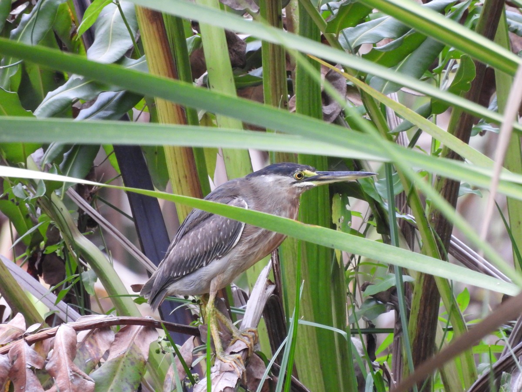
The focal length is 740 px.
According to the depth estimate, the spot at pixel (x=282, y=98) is 66cm from the camera.
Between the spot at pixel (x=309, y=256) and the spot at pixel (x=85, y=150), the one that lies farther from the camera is the spot at pixel (x=85, y=150).
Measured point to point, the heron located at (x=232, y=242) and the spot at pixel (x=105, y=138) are 40cm apart.
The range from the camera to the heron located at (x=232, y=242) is 76cm.
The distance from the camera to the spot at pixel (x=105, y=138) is 38cm.
